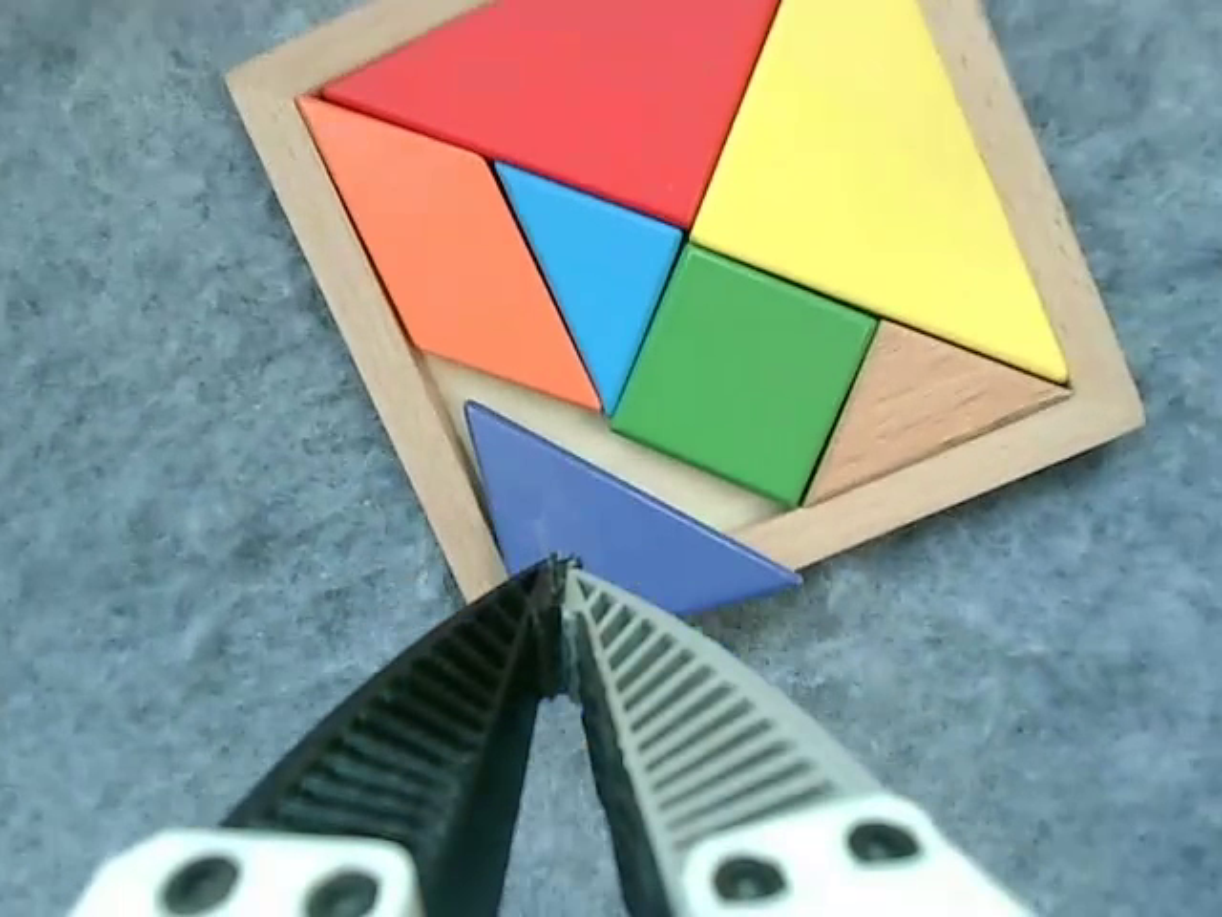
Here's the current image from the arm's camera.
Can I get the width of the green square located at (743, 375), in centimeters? Roughly 3.5 centimeters.
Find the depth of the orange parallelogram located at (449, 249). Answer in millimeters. The depth is 150 millimeters.
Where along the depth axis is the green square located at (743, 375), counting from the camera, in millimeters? Maybe 147 millimeters.
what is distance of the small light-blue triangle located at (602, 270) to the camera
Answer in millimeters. It's roughly 148 millimeters from the lens.
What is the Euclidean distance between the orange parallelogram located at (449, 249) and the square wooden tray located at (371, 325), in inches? Estimated: 0.8 inches.
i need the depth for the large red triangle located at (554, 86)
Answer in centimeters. 14.6 centimeters, roughly.
